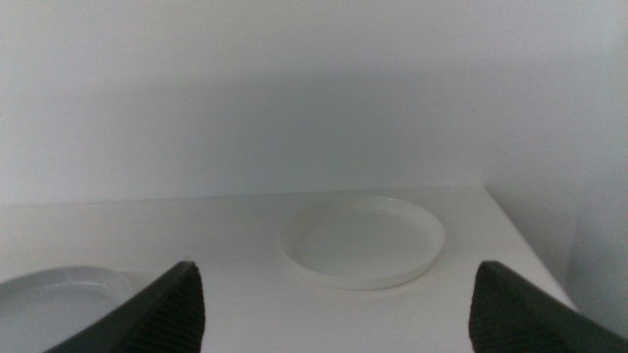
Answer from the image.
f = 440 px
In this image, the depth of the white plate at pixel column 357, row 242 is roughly 509 mm.
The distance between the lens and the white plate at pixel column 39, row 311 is 436 mm.
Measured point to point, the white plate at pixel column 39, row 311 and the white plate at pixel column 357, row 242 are 333 mm apart.
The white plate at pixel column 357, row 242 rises 18 mm from the tabletop.
